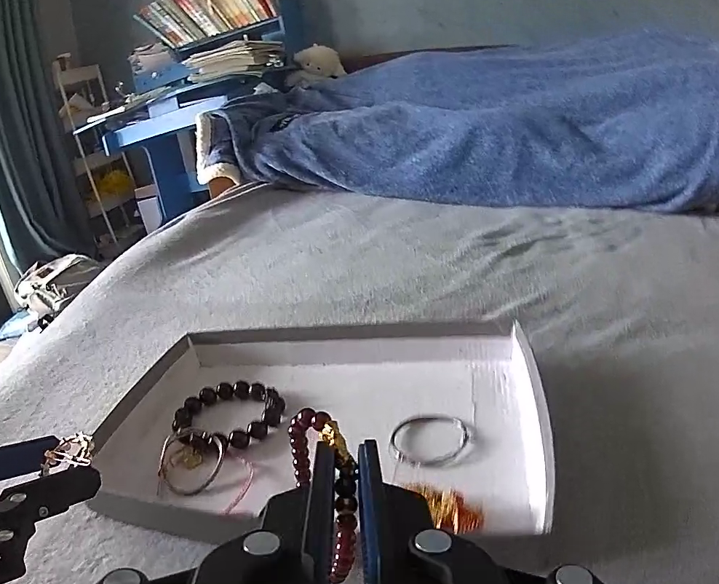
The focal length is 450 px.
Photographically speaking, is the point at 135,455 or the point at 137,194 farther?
the point at 137,194

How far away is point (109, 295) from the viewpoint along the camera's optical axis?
1.920 feet

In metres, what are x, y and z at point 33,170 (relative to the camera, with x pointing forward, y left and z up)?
(1.556, 1.422, 0.596)

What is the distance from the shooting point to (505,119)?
819 millimetres

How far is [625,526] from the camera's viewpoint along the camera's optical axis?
18.8cm

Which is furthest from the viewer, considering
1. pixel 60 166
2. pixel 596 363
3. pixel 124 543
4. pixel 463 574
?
pixel 60 166

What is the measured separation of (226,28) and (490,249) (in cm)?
148.0

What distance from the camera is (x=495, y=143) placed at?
0.817m

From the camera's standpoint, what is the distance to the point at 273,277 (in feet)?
1.891

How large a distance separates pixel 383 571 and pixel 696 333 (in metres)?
0.418

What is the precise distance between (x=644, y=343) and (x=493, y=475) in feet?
0.701

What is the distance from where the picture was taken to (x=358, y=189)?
946mm

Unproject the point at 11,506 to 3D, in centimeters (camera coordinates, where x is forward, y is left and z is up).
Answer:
(12.6, 14.3, -8.3)

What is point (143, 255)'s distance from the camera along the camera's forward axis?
0.675 metres

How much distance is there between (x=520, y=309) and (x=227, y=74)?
114.1 centimetres

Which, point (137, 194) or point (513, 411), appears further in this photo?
point (137, 194)

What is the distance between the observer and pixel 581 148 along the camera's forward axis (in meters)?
0.759

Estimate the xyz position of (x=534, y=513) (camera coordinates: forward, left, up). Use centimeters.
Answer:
(20.6, -9.6, -11.5)

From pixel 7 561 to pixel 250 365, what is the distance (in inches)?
11.34

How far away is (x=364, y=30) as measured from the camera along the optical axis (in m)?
1.510

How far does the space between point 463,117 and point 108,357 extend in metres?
0.778

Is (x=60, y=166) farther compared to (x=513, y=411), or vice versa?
(x=60, y=166)

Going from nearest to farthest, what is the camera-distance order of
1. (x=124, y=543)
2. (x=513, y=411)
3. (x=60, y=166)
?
(x=124, y=543) → (x=513, y=411) → (x=60, y=166)
